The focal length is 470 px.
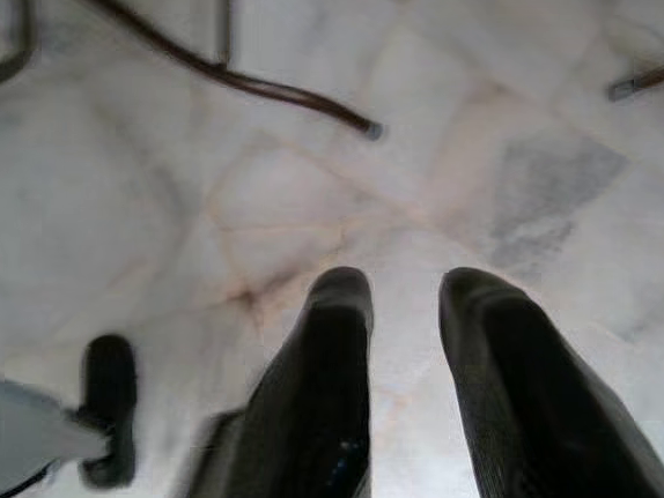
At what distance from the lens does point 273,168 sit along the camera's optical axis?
67.3 cm

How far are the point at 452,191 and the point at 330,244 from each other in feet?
0.639

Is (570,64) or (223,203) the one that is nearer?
(223,203)

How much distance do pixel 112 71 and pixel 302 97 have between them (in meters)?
0.346

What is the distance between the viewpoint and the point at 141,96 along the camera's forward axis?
72.2cm

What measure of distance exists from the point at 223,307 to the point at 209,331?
0.118 feet

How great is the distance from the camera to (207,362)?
63.1 centimetres

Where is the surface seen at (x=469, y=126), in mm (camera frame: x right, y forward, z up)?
(208, 703, 185)

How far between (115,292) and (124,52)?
0.402m

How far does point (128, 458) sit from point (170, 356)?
13.6cm

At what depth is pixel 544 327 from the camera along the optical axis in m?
0.068

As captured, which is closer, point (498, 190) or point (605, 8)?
point (498, 190)

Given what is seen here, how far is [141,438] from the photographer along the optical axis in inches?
24.30

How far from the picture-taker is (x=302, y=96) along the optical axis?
0.637 meters

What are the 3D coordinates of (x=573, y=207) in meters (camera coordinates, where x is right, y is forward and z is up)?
(0.354, 0.677, 0.061)

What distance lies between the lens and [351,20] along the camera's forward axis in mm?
755

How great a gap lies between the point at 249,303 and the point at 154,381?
162 millimetres

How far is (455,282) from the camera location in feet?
0.295

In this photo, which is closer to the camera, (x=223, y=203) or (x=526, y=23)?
(x=223, y=203)

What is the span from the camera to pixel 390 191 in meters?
0.673

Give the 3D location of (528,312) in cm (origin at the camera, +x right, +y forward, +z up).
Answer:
(3.0, 7.1, -1.0)
